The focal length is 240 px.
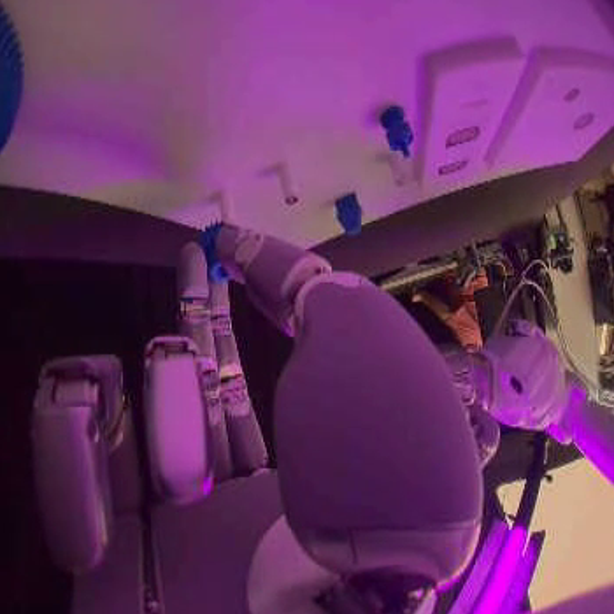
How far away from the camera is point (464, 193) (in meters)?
0.23

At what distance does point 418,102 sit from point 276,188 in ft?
0.32

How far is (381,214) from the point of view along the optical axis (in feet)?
0.82

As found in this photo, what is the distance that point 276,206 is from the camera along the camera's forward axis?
0.580 ft

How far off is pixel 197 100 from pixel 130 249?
13.8 cm

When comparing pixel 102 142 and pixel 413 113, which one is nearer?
pixel 102 142

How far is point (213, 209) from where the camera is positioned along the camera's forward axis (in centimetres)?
15.0

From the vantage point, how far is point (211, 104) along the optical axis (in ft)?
0.26

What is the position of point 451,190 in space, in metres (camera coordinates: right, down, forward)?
(0.153, -0.099, 0.217)

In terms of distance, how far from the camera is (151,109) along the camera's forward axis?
67 millimetres

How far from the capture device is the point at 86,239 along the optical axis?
0.404 ft

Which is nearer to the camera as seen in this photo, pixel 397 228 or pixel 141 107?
pixel 141 107

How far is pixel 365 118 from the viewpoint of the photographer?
113 mm

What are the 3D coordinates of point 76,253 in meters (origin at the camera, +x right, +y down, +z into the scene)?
(-0.175, -0.039, 0.125)

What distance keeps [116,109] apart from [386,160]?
0.16 meters

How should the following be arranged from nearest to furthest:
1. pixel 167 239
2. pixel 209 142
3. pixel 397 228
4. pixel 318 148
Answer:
pixel 209 142 → pixel 318 148 → pixel 167 239 → pixel 397 228

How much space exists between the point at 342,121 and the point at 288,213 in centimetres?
9.0

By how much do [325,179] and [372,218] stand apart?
107 mm

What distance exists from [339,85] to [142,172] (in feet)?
0.32

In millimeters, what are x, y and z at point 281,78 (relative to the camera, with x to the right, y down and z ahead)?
(-7, -74, 79)

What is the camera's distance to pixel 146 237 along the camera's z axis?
0.16 metres

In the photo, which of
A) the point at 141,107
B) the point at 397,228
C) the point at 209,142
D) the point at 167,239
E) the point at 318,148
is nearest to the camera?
the point at 141,107

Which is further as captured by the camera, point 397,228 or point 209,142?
point 397,228
